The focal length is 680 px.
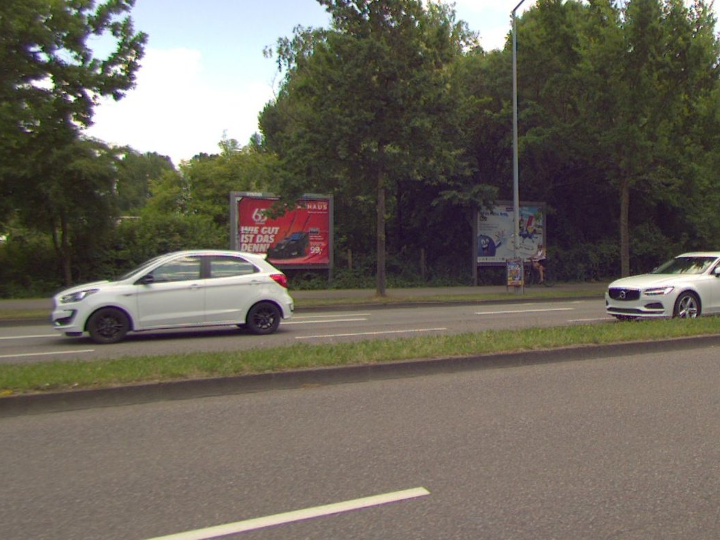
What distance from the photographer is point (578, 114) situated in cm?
2613

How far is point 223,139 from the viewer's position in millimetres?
35354

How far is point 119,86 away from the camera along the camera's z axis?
743 inches

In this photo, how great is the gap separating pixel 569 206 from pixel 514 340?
1089 inches

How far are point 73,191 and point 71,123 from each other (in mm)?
5758

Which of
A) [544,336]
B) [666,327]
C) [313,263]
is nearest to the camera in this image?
[544,336]

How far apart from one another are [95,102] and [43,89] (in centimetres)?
110

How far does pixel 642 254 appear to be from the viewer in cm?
3260

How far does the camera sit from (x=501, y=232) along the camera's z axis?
30.1 m

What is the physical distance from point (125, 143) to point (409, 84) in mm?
10335

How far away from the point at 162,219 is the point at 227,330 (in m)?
16.5

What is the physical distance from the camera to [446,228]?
2879 centimetres

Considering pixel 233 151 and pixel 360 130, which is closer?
pixel 360 130

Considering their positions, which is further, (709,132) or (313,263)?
(709,132)

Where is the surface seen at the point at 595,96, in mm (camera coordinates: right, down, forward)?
(8839, -6263, 24227)

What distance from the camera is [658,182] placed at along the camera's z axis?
3152cm

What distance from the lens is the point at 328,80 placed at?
2180 centimetres

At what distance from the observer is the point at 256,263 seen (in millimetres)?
12857

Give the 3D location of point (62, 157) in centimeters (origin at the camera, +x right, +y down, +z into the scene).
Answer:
(-899, -336, 2265)

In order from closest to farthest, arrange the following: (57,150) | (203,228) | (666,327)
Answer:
(666,327), (57,150), (203,228)

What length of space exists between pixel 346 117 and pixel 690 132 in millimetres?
14279

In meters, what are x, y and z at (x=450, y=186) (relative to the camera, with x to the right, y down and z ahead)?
(3.52, -3.14, 26.01)

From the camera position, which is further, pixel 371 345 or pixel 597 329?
pixel 597 329
